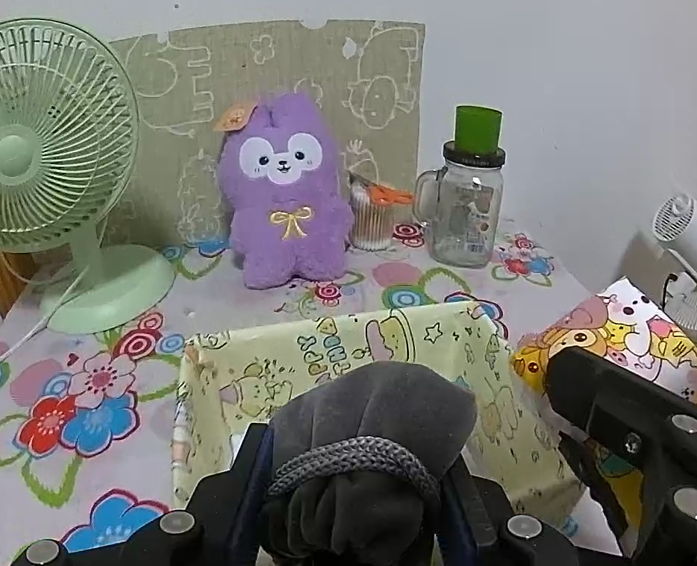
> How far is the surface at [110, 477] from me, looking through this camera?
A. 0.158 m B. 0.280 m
B
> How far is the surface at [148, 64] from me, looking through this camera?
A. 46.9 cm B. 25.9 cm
A
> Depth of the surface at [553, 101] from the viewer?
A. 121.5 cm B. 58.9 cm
B
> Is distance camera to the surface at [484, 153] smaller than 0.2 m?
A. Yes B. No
B
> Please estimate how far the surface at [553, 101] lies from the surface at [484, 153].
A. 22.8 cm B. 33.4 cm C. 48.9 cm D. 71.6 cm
A
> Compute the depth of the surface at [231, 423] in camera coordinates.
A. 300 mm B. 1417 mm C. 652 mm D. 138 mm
A
